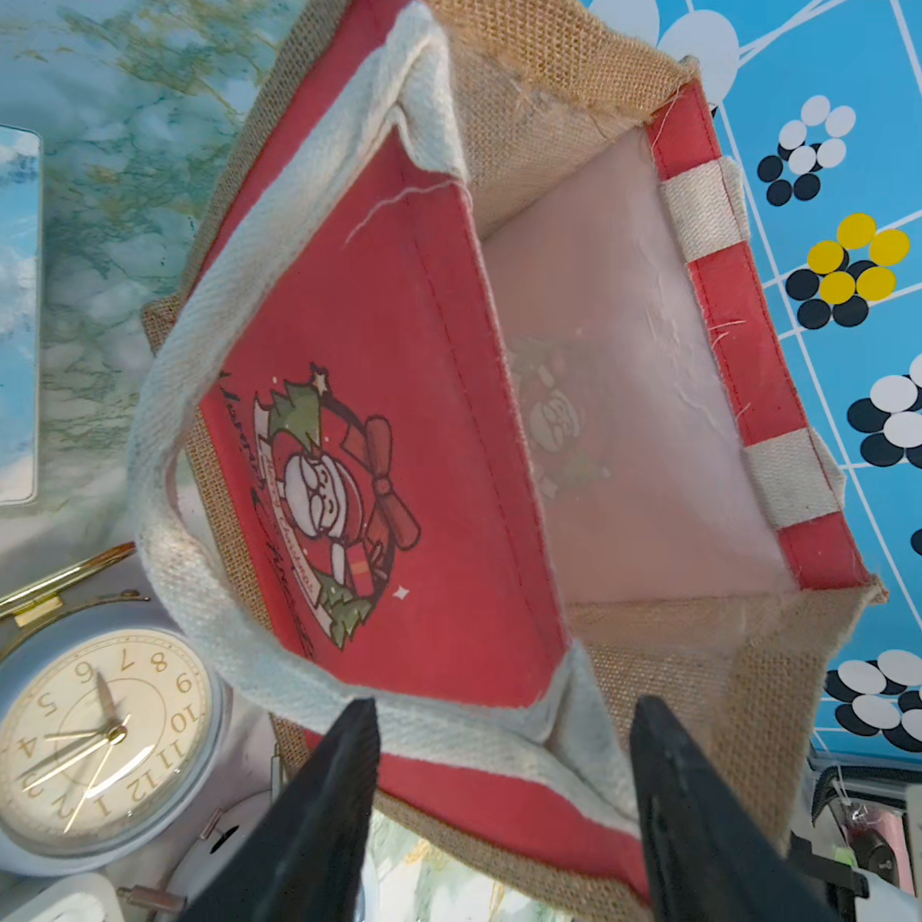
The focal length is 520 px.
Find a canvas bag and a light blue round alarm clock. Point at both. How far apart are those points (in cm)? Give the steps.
Canvas bag: at (525, 507), depth ≈ 12.7 cm
Light blue round alarm clock: at (95, 712), depth ≈ 19.0 cm
Gap across the image ≈ 17.4 cm
Depth gap = 19.0 − 12.7 = 6.3 cm
Total distance = √(gap across the image² + depth gap²) = √(17.4² + 6.3²) = 18.5 cm
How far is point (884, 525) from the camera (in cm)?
53.5
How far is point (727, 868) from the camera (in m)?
0.059
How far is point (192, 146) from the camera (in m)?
0.317
